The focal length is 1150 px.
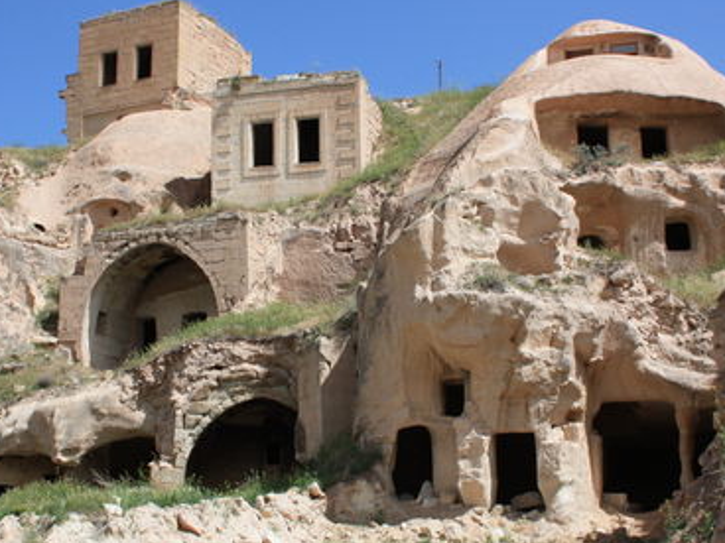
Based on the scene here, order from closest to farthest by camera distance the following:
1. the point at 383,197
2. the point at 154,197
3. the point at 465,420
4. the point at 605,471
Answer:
the point at 465,420, the point at 605,471, the point at 383,197, the point at 154,197

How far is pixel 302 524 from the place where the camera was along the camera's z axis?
1611cm

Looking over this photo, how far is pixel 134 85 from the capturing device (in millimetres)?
35028

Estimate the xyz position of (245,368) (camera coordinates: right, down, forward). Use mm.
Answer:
(-2033, 1690, 19973)

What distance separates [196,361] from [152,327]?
7003 millimetres

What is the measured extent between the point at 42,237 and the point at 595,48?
45.4 feet

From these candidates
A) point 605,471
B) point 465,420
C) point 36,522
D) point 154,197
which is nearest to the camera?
point 36,522

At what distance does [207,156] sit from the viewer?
3107 cm

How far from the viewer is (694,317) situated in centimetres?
1704

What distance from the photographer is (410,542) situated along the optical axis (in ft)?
50.7

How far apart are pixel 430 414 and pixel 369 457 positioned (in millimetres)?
1124

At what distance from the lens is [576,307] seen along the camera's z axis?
54.3 feet

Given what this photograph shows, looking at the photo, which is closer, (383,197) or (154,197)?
(383,197)

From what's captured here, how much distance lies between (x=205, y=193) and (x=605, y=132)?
11.1m

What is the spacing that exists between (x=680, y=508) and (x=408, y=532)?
3.84 m

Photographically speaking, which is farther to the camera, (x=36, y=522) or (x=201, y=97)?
(x=201, y=97)

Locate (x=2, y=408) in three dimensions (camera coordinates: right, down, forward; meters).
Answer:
(-6.86, 2.61, 21.91)

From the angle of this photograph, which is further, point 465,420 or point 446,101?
point 446,101

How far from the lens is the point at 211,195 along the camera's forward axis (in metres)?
28.3

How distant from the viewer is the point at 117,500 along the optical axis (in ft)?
50.1

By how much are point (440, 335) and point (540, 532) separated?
321 cm

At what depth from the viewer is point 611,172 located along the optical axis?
68.4 ft

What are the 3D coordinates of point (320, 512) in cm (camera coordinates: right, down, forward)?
(-61, 348, 1661)
